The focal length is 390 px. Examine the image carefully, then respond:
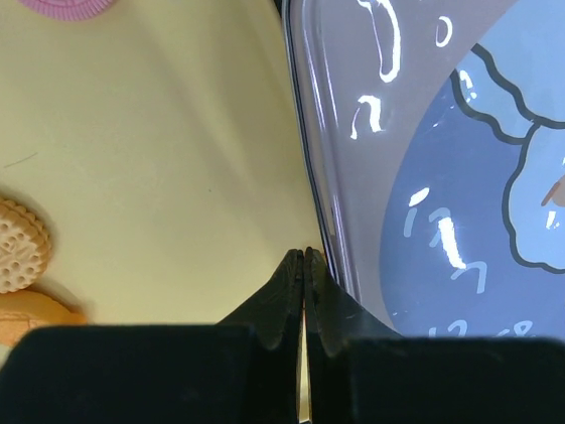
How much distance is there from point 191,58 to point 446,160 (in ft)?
0.34

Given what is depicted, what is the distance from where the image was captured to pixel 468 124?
143mm

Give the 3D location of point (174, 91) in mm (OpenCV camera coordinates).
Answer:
(-41, -46, 151)

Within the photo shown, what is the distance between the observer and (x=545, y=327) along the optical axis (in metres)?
0.19

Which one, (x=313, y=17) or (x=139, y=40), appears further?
(x=139, y=40)

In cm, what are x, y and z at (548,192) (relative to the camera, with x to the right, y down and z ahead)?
(11.3, -0.8, 16.0)

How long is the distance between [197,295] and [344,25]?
144 mm

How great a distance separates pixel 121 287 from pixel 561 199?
0.21 metres

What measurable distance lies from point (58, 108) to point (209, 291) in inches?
4.14

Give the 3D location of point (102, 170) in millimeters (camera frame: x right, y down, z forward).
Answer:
(-75, -17, 166)

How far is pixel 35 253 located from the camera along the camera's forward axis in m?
0.17

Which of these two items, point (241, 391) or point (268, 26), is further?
point (268, 26)

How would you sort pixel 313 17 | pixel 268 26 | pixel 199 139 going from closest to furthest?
pixel 313 17 < pixel 268 26 < pixel 199 139

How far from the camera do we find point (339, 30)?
12.0 centimetres

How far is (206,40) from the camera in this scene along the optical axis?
14.2cm

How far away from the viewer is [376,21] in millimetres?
121

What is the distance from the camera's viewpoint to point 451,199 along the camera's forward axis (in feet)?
0.51

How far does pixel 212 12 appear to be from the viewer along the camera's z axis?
138 mm

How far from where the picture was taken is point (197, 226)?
18.2cm

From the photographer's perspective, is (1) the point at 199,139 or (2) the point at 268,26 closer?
(2) the point at 268,26

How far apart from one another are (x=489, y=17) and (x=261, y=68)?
0.268 ft

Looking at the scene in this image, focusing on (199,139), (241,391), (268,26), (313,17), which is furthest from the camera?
(199,139)

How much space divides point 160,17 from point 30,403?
13.7cm
